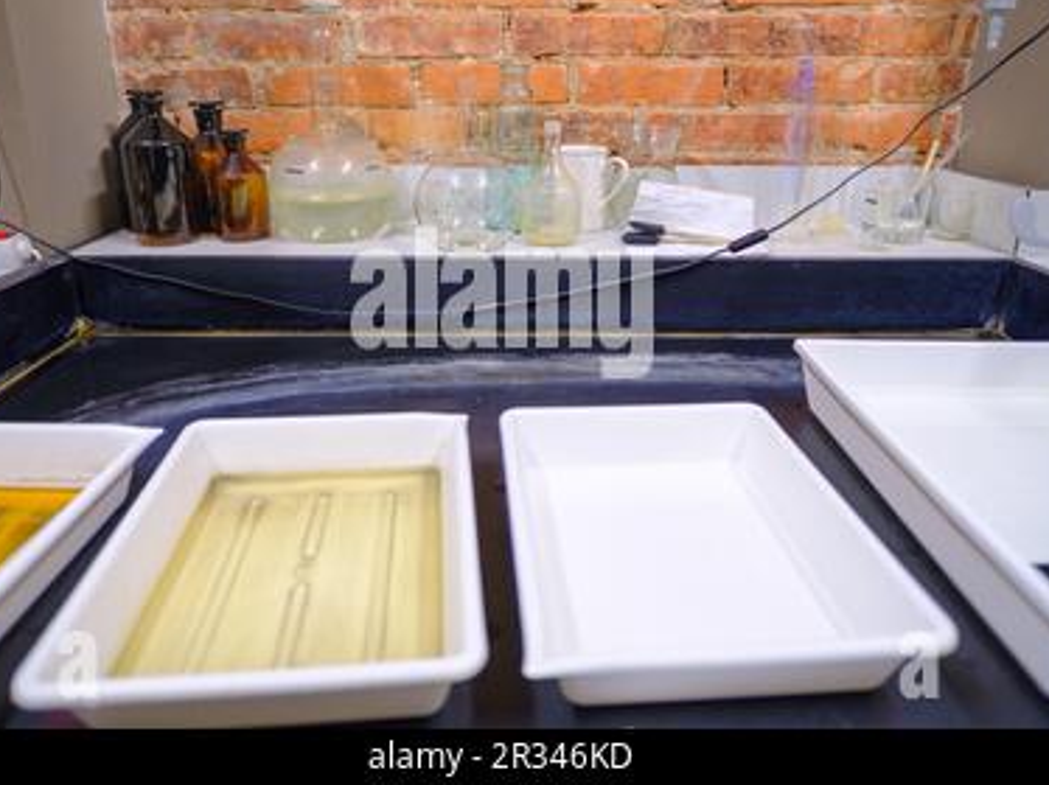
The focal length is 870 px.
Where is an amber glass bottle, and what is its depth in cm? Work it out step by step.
Pixel: (208, 152)
Endpoints: (208, 102), (211, 228)
Size in the image = √((211 − 208)² + (228 − 102)²) = 126 px
Real size ≈ 17.8 cm
Depth = focal length × real size ÷ size in the image = 870 × 17.8 ÷ 126 = 122.9 cm
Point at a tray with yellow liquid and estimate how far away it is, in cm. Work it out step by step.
Pixel: (281, 578)
Endpoints: (18, 674), (472, 511)
Size in the image = √((472 − 18)² + (674 − 511)²) = 482 px
Real size ≈ 36.5 cm
Depth = focal length × real size ÷ size in the image = 870 × 36.5 ÷ 482 = 65.9 cm
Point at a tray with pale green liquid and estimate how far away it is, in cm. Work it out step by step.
Pixel: (298, 576)
Endpoints: (122, 651), (438, 534)
Size in the image = √((438 − 122)² + (651 − 534)²) = 337 px
Real size ≈ 26.2 cm
Depth = focal length × real size ÷ size in the image = 870 × 26.2 ÷ 337 = 67.6 cm
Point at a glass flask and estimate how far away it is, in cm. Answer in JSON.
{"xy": [329, 158], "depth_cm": 125.9}
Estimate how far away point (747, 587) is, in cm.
68.8
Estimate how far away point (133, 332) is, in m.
1.167
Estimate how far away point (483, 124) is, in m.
1.325
